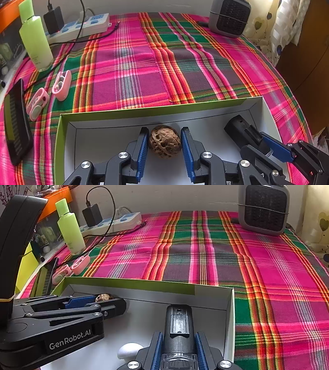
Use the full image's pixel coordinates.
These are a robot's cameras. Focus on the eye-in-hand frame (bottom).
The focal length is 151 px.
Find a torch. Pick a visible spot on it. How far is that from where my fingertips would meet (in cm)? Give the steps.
Where the fingertips would meet: at (178, 340), depth ≈ 12.9 cm
Torch: at (179, 337), depth ≈ 11.0 cm
Forward = object depth - fingertip depth = 11.0 - 12.9 = -1.9 cm
Right of the fingertips ≈ 0.0 cm
Down from the fingertips ≈ -0.7 cm
Straight-line distance = √(forward² + right² + down²) = √((-1.9)² + 0.0² + (-0.7)²) = 2.0 cm
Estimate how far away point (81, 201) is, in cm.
44.7
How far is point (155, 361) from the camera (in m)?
0.084
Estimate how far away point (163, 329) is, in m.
0.154
